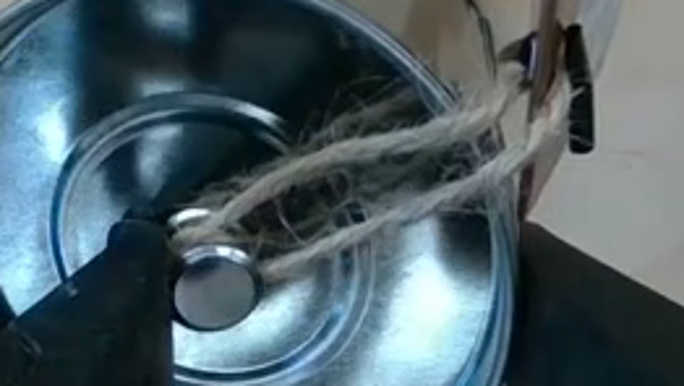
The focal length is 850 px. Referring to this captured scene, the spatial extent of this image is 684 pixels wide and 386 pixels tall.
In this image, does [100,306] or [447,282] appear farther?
[447,282]

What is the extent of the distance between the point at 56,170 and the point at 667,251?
0.13 meters

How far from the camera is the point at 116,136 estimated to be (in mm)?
106

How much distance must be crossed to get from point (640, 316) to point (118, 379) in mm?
47

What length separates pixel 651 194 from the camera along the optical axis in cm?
18.4

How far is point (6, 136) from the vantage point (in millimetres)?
109

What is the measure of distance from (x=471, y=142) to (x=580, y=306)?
0.072ft

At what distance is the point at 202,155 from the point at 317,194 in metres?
0.01

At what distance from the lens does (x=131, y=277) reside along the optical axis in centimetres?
8.5

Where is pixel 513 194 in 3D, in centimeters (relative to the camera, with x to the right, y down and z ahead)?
(1.8, 0.0, 9.4)

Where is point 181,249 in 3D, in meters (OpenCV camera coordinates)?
(-0.019, 0.007, 0.100)

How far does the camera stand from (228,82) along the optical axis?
10.2 centimetres

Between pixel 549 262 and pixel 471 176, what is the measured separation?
0.01 metres

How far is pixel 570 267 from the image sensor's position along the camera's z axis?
0.299 ft

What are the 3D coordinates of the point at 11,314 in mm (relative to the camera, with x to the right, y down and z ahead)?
(-47, 17, 118)

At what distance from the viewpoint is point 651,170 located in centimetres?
18.2

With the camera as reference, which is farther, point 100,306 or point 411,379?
point 411,379

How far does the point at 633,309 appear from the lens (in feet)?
0.27

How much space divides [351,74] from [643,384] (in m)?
0.05

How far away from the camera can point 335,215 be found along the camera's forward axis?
0.10 meters
